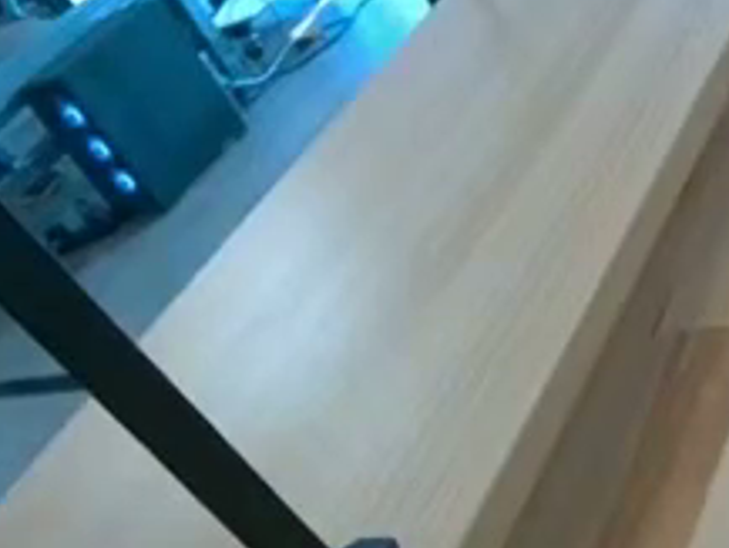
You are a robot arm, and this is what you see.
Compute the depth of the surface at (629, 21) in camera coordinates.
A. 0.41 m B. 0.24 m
A. 0.41 m
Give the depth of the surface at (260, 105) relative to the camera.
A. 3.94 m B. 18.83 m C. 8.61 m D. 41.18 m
A. 3.94 m
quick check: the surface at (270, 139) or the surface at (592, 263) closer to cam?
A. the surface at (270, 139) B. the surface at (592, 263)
B. the surface at (592, 263)
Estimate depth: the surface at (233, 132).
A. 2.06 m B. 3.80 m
B. 3.80 m
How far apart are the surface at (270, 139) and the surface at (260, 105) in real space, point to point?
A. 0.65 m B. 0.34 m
B. 0.34 m
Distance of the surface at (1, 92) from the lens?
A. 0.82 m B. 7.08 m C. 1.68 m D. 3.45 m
D. 3.45 m
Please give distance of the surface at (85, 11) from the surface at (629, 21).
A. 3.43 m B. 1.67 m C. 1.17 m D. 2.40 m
A. 3.43 m
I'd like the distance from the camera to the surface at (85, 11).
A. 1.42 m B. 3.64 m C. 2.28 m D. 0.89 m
B. 3.64 m
